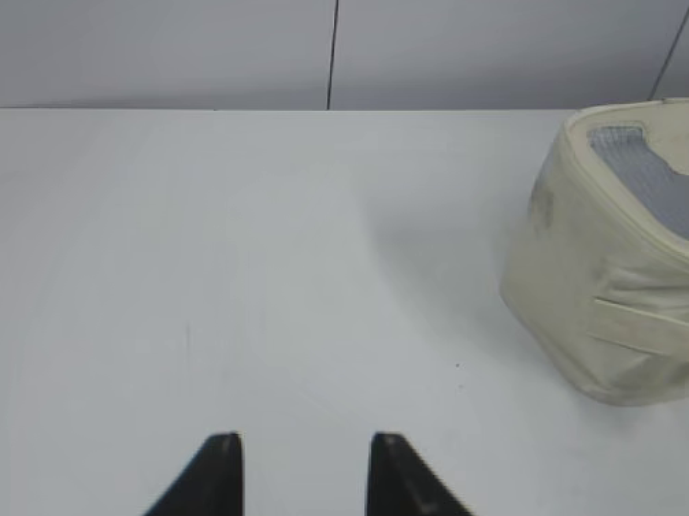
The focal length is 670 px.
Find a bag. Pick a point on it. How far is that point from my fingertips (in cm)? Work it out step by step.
Where the fingertips would meet: pixel (305, 494), depth ≈ 12.0 cm
Bag: pixel (617, 270), depth ≈ 35.6 cm
Ahead = object depth − fingertip depth = 35.6 − 12.0 = 23.6 cm
Right of the fingertips ≈ 16.9 cm
Down from the fingertips ≈ -4.9 cm
Total distance = √(ahead² + right² + down²) = √(23.6² + 16.9² + (-4.9)²) = 29.4 cm
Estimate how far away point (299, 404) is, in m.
0.43
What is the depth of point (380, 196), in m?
0.58
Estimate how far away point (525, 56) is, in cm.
66.7
